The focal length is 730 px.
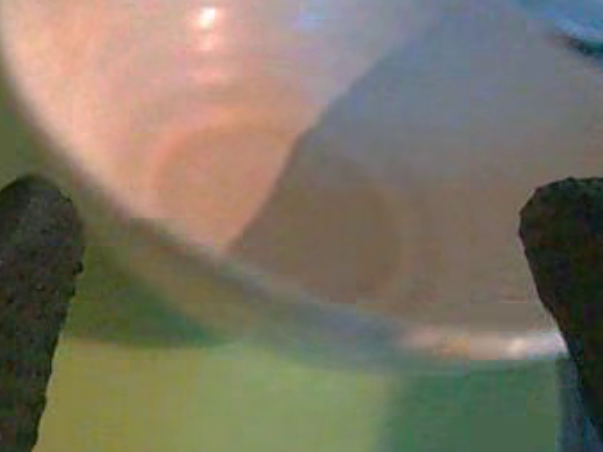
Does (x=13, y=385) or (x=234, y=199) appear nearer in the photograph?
(x=13, y=385)

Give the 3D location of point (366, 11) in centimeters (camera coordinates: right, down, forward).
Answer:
(2.0, -6.7, 22.4)

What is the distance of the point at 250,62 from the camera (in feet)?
0.70

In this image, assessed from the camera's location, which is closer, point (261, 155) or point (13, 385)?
point (13, 385)

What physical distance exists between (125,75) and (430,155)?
0.308ft

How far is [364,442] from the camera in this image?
0.18 metres

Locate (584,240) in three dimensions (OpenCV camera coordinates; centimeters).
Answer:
(3.5, 0.2, 9.4)

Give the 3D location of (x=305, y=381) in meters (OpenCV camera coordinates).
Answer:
(0.001, 0.039, 0.183)

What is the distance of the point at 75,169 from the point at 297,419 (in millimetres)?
87

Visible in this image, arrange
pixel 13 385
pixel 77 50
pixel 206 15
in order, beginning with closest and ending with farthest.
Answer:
pixel 13 385
pixel 77 50
pixel 206 15

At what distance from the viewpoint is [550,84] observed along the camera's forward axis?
21.0 centimetres

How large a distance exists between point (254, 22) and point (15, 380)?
15.6 centimetres

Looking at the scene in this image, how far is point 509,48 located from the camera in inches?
8.58

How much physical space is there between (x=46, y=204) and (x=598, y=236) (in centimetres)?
6.9

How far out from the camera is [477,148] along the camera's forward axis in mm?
214

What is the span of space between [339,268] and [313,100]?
55 millimetres

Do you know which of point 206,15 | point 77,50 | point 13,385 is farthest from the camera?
point 206,15

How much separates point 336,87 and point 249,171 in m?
0.04

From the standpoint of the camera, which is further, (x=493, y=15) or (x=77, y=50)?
(x=493, y=15)

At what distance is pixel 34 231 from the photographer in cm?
8.5

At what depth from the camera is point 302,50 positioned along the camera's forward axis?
0.726ft

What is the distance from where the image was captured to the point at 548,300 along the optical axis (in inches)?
4.04

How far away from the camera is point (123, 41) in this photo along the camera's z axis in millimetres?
185
